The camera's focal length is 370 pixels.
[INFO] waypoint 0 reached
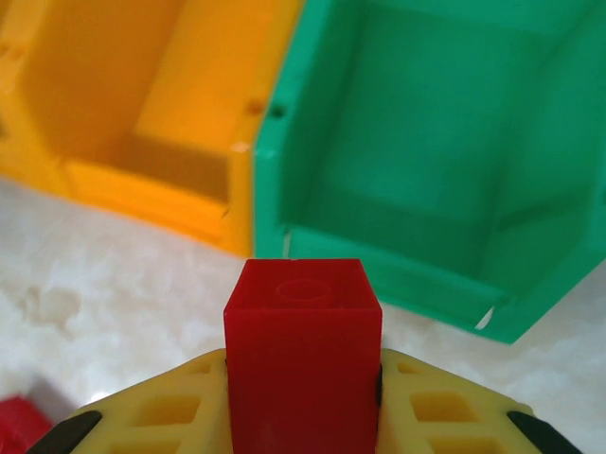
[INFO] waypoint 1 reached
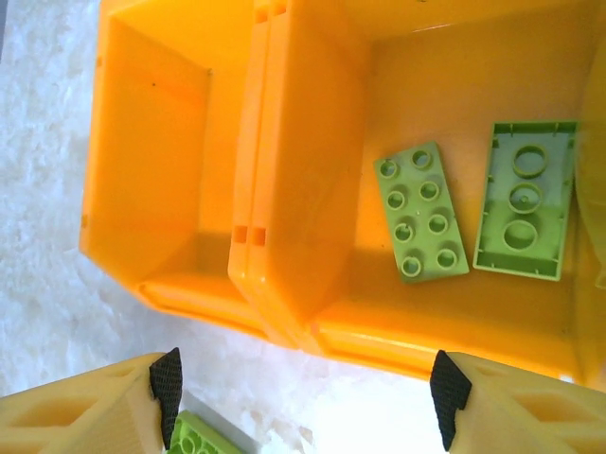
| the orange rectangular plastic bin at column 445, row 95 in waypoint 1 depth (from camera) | 18.4 centimeters |
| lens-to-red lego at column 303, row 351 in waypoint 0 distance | 7.3 centimeters |
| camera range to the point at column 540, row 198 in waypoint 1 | 15.2 centimeters |
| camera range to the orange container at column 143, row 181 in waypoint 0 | 17.9 centimeters |
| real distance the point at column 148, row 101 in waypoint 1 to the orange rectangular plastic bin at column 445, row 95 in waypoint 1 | 17.3 centimeters |
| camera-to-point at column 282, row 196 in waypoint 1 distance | 14.6 centimeters |
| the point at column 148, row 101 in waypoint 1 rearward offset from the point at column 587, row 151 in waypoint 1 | 9.1 centimeters |
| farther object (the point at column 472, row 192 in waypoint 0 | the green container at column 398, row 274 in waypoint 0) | the point at column 472, row 192 in waypoint 0 |
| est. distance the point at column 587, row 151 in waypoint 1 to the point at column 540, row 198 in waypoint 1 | 2.3 centimeters |
